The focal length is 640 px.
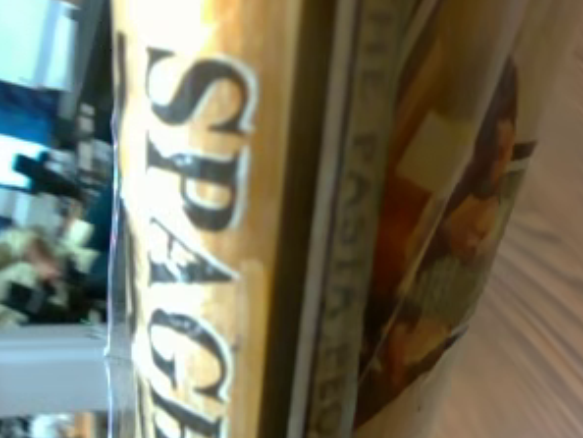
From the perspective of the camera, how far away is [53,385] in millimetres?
438

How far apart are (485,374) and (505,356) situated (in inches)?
0.83

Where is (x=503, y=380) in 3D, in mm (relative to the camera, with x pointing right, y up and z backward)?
(137, -105, -416)

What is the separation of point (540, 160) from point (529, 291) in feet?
0.289

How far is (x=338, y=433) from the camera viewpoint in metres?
0.059

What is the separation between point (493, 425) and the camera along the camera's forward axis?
0.413 m

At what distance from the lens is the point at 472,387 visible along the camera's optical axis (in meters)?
0.439

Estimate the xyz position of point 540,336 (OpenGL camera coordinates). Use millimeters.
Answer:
(154, -73, -399)

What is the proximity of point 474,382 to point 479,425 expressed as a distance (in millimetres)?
29

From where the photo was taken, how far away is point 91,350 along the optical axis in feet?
1.477

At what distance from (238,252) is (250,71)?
0.014 m

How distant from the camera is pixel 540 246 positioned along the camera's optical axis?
415 mm

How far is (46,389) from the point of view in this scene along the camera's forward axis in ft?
1.430

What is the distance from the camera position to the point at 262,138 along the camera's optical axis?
47 mm

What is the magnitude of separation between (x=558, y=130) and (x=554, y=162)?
0.021m

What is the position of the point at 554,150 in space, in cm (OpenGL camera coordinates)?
(17.0, 4.4, -42.4)

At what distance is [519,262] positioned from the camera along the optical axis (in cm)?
42.7
